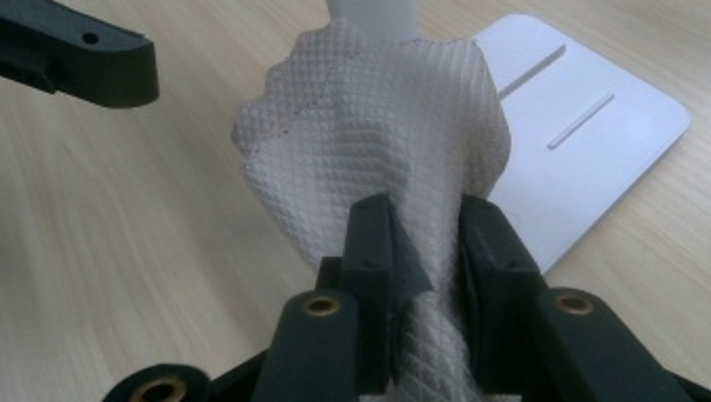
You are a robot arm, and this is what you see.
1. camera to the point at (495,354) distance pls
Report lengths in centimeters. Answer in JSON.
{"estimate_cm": 7.4}
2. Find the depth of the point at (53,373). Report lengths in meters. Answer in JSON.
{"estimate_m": 0.192}
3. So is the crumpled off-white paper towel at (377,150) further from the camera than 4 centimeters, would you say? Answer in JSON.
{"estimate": true}
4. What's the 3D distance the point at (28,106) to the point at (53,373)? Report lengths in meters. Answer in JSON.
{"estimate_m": 0.178}
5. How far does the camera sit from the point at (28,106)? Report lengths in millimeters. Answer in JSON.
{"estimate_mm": 289}
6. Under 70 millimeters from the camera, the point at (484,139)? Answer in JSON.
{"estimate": false}
